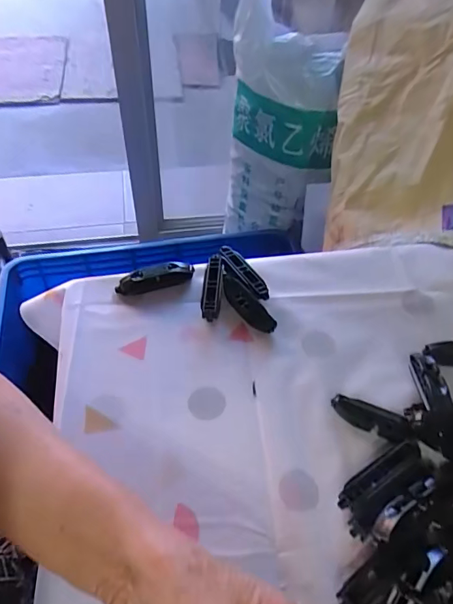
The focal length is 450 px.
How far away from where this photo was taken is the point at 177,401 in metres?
0.394

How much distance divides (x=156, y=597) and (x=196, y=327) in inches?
9.87

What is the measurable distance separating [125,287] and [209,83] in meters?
1.808

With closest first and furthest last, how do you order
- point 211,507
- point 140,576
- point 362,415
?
point 140,576, point 211,507, point 362,415

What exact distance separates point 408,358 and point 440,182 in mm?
284

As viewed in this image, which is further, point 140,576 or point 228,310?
point 228,310

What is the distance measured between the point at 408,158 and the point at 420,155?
0.051ft

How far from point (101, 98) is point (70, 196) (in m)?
0.735

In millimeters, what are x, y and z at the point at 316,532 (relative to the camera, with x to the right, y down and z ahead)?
(65, 166, 325)

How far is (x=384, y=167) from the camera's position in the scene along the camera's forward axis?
2.083ft

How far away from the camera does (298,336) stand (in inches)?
17.02

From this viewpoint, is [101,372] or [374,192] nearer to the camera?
[101,372]

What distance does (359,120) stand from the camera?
0.681 metres

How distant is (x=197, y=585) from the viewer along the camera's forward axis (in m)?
0.225

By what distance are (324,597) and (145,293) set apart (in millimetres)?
303

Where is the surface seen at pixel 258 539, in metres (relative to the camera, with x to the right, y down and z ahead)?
(0.023, 0.171, 0.325)

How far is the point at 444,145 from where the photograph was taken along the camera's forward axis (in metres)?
0.593

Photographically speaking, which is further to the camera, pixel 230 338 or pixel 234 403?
pixel 230 338

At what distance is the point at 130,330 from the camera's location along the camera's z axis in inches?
17.19

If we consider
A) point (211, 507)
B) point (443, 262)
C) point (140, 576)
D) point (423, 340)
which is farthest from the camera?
point (443, 262)

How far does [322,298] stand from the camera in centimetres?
46.9

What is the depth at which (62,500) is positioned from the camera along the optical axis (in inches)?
10.36

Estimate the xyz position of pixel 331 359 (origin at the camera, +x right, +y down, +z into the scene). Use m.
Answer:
(0.098, 0.054, 0.422)
